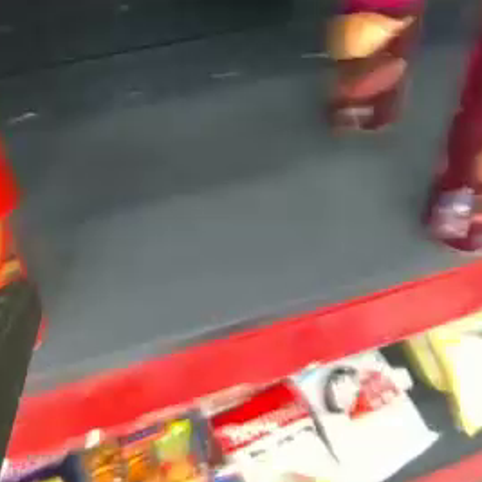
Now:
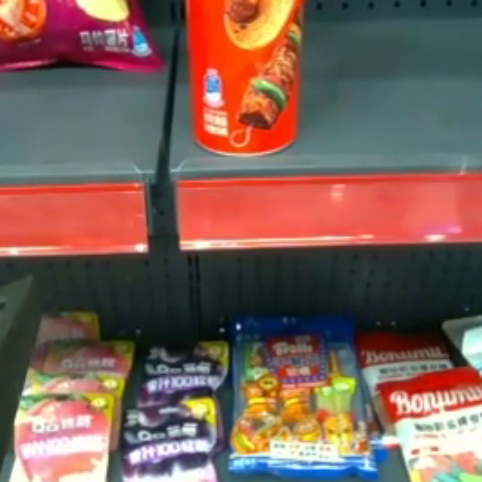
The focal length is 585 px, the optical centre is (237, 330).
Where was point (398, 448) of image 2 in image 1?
[237, 477]
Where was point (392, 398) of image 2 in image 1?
[225, 431]
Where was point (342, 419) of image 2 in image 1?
[184, 465]
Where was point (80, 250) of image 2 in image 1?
out of view
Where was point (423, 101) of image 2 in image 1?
[161, 248]
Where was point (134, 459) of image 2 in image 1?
out of view
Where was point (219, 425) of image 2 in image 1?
out of view
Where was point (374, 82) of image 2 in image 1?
[114, 222]
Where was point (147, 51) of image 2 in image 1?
out of view
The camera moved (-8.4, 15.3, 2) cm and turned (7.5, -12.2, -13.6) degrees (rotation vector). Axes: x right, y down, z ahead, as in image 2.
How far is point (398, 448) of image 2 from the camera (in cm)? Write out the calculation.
Same point in image 1: (237, 477)
Lens distortion: small
With the camera's turn undone = (237, 477) rotated by (-7.5, 12.2, 13.6) degrees = (319, 575)
Disparity in y = 575 - 448 = 127 px
Pixels from centre = 575 - 330 = 245 px
Depth = (focal length * move down - pixels from centre * move ahead) / disparity = (585 * 15.3 - 245 * 2) / 127 = (8950.5 - 490) / 127 = 8460.5 / 127 = 66.6 cm
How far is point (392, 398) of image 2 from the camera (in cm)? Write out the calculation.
Same point in image 1: (225, 431)
Lens distortion: small
With the camera's turn undone = (225, 431) rotated by (-7.5, 12.2, 13.6) degrees = (317, 523)
Disparity in y = 523 - 398 = 125 px
Pixels from centre = 523 - 330 = 193 px
Depth = (focal length * move down - pixels from centre * move ahead) / disparity = (585 * 15.3 - 193 * 2) / 125 = (8950.5 - 386) / 125 = 8564.5 / 125 = 68.5 cm
